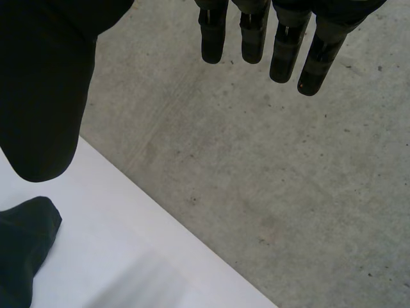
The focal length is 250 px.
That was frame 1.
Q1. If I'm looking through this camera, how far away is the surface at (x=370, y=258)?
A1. About 22.7in.

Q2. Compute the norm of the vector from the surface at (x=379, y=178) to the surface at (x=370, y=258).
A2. About 7.3in.

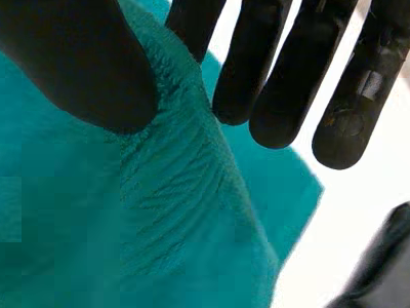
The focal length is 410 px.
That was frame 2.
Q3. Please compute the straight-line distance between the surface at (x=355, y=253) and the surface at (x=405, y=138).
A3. About 9.6in.

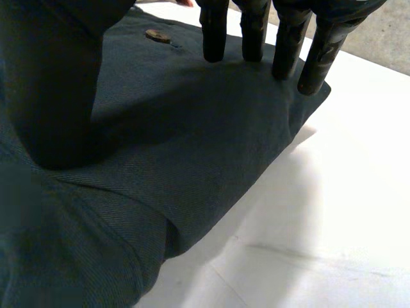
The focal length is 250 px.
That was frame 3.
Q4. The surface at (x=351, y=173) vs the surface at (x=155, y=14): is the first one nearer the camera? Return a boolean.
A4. True

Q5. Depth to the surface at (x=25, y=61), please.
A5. About 2.5in.

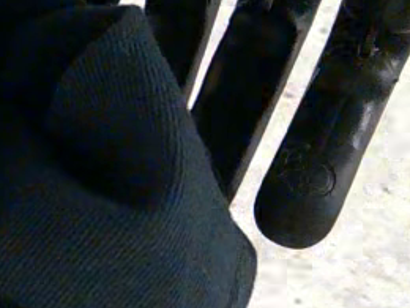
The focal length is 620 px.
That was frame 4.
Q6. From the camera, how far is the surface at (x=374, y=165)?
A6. About 21.7in.

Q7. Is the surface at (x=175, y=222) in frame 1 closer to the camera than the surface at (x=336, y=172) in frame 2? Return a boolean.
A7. False

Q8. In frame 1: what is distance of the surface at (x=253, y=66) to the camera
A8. About 24.9in.

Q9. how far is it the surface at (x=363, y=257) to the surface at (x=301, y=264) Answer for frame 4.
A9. About 2.2in.

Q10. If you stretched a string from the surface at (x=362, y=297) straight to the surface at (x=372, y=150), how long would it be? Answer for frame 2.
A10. About 8.3in.

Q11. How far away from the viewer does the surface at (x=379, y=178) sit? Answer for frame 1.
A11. About 22.3in.

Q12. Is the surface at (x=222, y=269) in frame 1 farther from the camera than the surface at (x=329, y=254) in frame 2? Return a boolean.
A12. True

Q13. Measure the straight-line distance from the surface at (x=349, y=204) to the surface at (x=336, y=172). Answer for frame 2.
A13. About 1.2in.

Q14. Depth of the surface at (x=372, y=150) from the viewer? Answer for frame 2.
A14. About 17.5in.

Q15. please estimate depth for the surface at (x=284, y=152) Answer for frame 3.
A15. About 8.2in.

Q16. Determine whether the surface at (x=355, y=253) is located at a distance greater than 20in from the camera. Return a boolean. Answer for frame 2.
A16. False

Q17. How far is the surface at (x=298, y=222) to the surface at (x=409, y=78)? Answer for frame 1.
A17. About 15.9in.

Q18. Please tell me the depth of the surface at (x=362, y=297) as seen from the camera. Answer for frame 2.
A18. About 11.0in.

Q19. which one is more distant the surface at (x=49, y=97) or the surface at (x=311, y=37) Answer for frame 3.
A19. The surface at (x=311, y=37).

